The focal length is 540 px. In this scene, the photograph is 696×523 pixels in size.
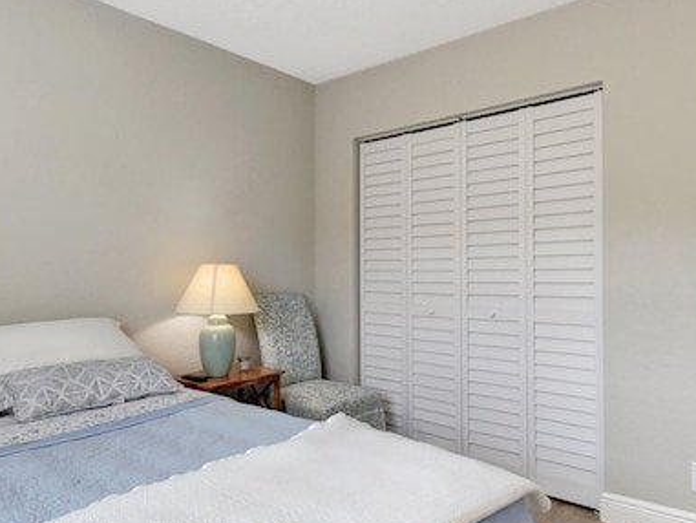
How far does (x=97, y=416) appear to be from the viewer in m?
1.89

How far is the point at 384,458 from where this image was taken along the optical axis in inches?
51.8

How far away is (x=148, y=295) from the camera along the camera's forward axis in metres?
2.76

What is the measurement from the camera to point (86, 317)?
8.21ft

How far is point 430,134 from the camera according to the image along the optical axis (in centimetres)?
312

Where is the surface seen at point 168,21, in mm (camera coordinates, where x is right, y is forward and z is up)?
(-909, 2769, 1225)

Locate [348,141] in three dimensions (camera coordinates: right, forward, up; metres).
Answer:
(0.01, 3.49, 0.78)

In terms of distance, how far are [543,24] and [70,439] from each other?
2.65 metres

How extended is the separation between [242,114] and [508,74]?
1533mm

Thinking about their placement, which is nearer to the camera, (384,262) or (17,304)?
(17,304)

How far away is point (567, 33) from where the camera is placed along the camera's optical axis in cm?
252

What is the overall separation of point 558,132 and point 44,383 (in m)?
2.43

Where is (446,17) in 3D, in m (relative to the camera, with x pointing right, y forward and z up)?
(0.49, 2.66, 1.21)

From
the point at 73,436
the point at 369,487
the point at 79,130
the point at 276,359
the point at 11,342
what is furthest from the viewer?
the point at 276,359

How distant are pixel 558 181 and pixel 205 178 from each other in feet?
6.13

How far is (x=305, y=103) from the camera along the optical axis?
363 centimetres

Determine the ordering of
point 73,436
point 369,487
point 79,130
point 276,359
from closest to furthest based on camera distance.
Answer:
point 369,487
point 73,436
point 79,130
point 276,359

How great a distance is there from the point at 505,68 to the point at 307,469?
7.48 feet

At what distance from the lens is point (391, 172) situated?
130 inches

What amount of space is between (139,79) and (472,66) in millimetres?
1725

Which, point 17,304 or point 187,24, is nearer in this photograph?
point 17,304

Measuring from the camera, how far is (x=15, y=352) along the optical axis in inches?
79.4

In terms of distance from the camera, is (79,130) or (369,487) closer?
(369,487)
